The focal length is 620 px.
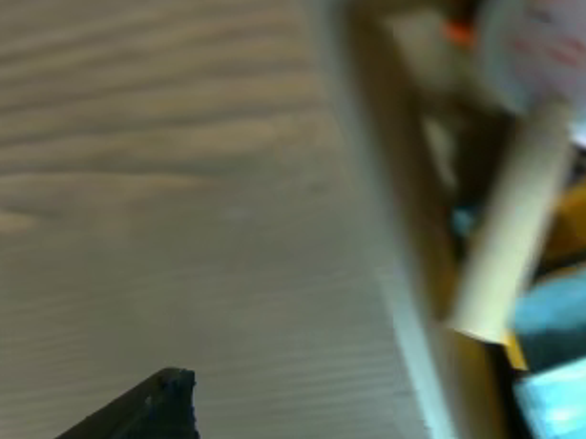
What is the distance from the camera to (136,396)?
0.090m

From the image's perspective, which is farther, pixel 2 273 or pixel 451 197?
pixel 2 273

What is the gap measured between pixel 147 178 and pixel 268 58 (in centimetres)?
6.7

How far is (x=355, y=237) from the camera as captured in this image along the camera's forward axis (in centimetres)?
22.7

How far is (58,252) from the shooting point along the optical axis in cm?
26.9

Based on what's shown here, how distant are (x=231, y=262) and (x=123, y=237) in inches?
1.80

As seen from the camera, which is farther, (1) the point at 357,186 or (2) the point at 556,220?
(1) the point at 357,186

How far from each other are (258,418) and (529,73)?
0.175m

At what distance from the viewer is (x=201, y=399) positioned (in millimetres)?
262

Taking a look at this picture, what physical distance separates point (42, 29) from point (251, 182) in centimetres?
10.0

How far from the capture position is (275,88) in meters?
0.226

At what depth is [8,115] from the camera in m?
0.264

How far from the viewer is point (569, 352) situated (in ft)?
0.462

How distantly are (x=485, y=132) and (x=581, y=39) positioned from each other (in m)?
0.070

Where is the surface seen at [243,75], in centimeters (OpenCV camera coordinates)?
(-1.7, -5.3, 22.9)

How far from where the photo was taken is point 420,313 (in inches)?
4.89

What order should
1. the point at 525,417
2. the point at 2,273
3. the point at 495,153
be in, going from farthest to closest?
the point at 2,273, the point at 495,153, the point at 525,417

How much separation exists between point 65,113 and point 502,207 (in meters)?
0.184

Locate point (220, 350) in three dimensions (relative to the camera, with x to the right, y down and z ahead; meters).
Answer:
(-0.027, 0.051, 0.254)

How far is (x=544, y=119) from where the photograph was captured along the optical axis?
13.6 cm

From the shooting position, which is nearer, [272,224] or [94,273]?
[272,224]

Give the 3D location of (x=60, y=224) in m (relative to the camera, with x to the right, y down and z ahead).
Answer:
(-0.091, 0.001, 0.266)

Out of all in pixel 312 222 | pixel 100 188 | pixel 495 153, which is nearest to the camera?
pixel 495 153
